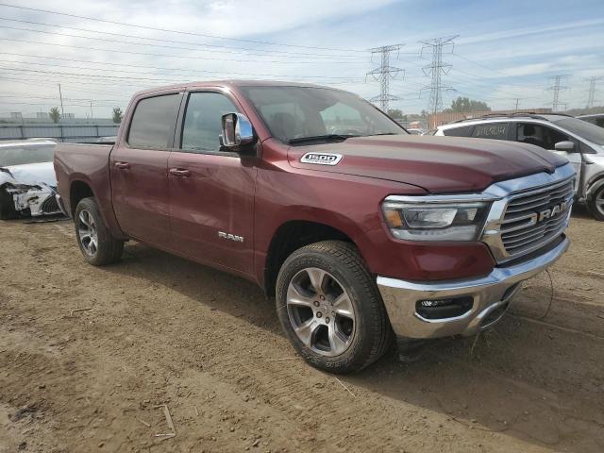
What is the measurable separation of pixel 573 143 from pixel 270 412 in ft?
24.2

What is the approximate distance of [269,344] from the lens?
358 centimetres

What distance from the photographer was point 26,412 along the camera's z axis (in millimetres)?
2797

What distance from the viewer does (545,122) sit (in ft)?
27.1

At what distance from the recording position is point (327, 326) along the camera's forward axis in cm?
312

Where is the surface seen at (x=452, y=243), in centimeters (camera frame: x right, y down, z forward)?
(80, 9, 254)

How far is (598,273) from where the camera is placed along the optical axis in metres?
5.02

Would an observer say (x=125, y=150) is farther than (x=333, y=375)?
Yes

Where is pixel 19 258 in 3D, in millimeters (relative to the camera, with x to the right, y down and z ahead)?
(-3637, 407, 6195)

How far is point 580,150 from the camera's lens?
798 cm

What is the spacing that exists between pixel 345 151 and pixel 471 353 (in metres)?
1.65

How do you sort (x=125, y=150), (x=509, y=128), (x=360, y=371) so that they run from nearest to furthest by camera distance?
(x=360, y=371) → (x=125, y=150) → (x=509, y=128)

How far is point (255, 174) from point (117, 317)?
1.89 meters

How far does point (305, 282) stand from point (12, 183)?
756cm

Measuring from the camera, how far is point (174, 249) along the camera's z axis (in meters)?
4.35

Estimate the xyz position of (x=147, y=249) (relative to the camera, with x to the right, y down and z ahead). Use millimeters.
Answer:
(-2086, 313, 6508)

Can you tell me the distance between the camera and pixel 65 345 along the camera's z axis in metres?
3.65

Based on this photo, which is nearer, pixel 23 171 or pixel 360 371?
pixel 360 371

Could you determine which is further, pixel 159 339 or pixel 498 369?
pixel 159 339

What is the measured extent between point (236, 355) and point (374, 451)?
1334mm

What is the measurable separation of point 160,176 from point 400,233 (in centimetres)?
244

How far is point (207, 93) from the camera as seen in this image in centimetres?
402

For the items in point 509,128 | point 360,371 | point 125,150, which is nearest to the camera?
point 360,371
